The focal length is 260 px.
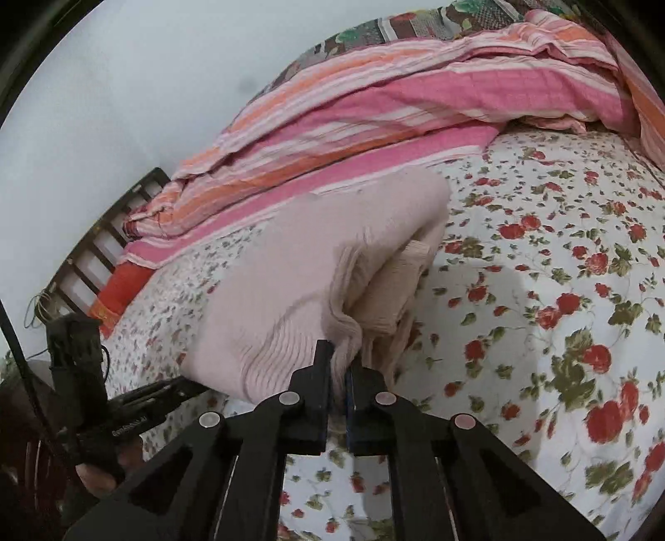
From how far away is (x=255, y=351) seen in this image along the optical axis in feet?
0.478

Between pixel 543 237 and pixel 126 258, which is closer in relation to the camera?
pixel 543 237

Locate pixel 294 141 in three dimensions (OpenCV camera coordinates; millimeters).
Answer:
(-81, -265, 422)

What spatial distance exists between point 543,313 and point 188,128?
1.243 meters

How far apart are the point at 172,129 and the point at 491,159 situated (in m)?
1.229

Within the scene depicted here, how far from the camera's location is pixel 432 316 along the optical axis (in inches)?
6.05

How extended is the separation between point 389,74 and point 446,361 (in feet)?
1.321

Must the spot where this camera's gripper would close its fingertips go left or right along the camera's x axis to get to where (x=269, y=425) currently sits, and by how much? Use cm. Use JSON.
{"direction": "left", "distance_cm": 2.0}

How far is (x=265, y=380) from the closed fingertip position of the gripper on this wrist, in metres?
0.045

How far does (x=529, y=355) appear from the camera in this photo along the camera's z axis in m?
0.103

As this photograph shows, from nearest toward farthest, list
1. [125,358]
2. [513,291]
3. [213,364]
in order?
[513,291], [213,364], [125,358]

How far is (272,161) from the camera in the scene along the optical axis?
1.519ft

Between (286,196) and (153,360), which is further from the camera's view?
(286,196)

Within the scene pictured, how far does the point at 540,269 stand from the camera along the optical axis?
0.133 metres

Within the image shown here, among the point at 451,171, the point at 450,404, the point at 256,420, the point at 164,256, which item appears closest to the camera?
the point at 256,420

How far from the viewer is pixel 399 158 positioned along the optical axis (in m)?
0.357

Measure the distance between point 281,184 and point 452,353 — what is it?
1.639 ft

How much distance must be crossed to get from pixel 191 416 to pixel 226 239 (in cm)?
40.5

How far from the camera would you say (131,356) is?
1.234ft

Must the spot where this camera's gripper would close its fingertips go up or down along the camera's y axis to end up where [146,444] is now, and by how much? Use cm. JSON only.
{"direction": "down", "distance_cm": 17.2}

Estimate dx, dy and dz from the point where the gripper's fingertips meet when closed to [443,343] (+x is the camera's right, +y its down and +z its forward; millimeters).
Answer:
(60, -2, 7)

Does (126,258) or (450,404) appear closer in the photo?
(450,404)

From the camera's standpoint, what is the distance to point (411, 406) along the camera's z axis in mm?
71

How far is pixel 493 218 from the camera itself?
195 millimetres

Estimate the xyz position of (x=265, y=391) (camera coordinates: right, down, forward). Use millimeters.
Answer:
(-40, 59, 129)

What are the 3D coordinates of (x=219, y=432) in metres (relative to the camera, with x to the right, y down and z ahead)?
(-0.033, 0.042, 0.058)

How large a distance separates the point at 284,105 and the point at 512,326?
0.488 metres
